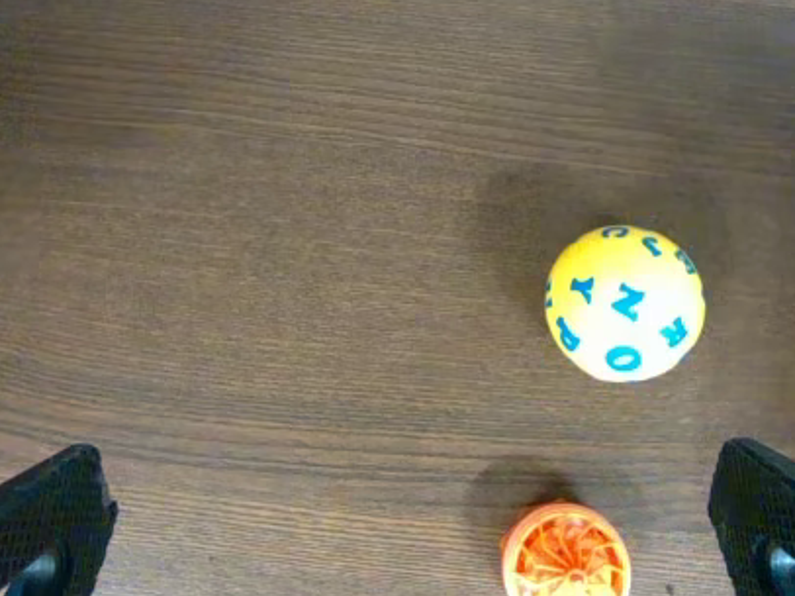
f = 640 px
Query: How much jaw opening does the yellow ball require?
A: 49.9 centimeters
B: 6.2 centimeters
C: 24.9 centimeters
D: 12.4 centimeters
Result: B
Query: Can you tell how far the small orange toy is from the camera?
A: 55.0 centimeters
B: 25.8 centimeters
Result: B
